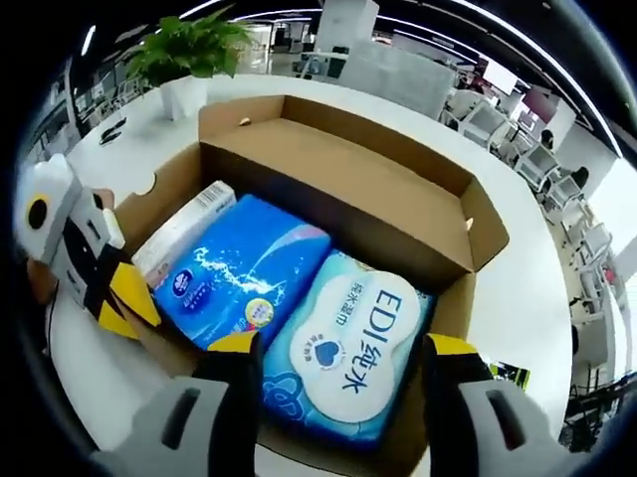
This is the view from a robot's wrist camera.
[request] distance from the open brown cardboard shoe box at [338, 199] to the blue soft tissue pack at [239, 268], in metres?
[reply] 0.088 metres
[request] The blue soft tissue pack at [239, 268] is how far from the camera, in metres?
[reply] 0.140 metres
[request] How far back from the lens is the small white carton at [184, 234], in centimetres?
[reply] 14.2 centimetres
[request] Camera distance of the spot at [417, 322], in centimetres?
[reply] 14.1 centimetres
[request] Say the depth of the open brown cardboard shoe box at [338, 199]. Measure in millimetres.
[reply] 149 millimetres
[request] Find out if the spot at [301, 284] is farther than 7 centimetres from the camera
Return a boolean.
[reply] true
